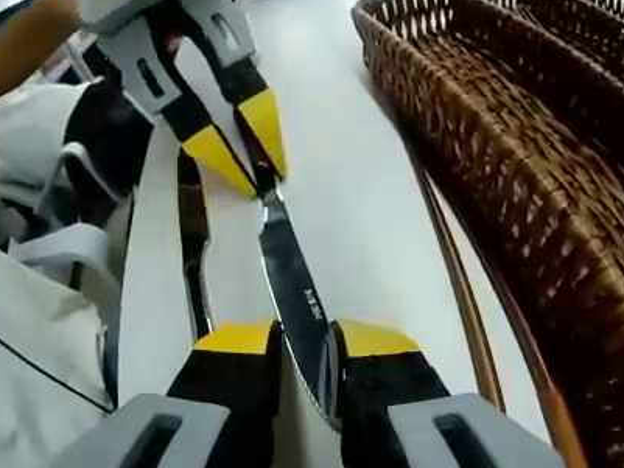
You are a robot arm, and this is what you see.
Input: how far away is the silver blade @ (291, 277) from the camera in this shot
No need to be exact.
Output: 15 cm
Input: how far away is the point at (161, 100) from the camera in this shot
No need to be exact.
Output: 15 cm
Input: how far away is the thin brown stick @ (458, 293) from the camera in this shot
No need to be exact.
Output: 12 cm
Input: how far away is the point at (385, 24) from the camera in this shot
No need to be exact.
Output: 20 cm
